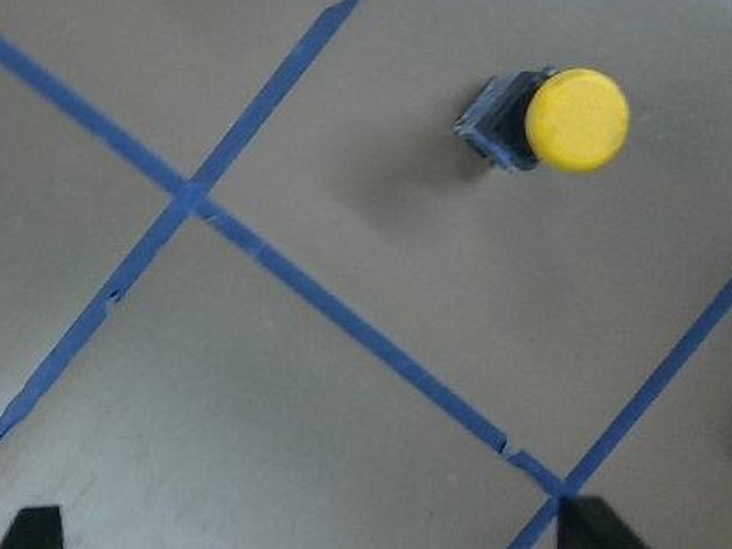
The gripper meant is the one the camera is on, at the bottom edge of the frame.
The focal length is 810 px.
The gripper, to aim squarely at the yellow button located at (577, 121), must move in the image up.
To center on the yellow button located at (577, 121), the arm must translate right.
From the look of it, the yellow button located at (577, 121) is 297 mm from the camera.
